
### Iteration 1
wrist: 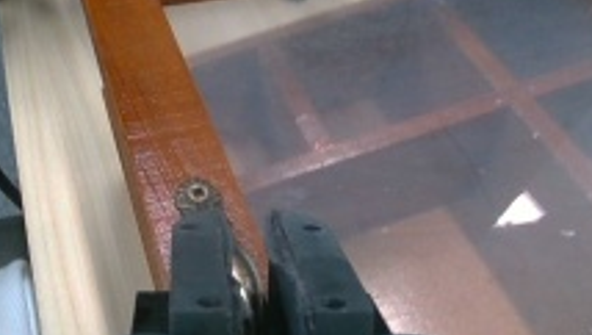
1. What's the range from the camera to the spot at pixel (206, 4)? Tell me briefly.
I'd estimate 21.3 centimeters.
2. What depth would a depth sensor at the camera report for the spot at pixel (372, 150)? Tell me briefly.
It's roughly 18.5 centimeters from the lens.
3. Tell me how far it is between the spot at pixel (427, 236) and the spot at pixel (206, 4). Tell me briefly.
Estimated: 11.0 centimeters.

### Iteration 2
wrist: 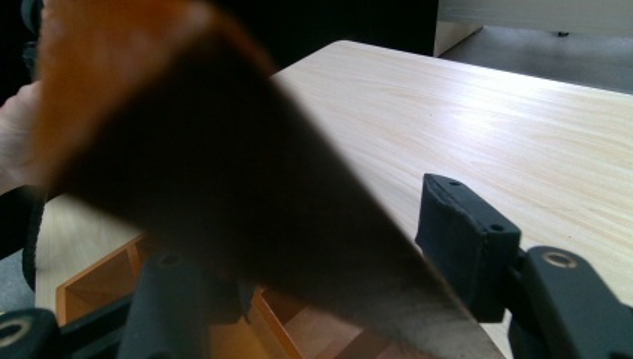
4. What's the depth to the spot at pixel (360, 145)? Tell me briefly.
Roughly 39.2 centimeters from the viewpoint.
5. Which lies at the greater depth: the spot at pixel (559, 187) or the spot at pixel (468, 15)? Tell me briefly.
The farther one is the spot at pixel (468, 15).
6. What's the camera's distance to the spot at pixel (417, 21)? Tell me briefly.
Maybe 124.4 centimeters.
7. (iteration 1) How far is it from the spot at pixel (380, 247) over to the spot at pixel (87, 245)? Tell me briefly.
It's about 13.5 centimeters.
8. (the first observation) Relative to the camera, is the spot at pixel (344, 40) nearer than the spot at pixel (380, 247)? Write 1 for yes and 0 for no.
0
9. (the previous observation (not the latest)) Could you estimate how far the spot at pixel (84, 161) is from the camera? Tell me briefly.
Roughly 27.1 centimeters from the viewpoint.
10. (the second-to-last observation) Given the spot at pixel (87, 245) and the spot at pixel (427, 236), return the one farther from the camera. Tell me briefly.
It would be the spot at pixel (87, 245).
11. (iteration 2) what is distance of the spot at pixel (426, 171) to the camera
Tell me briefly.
It's about 33.2 centimeters away.
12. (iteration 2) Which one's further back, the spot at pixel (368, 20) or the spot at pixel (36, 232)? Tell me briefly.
My answer is the spot at pixel (368, 20).
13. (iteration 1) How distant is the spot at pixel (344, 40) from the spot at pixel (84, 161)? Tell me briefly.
It comes to 13.4 centimeters.
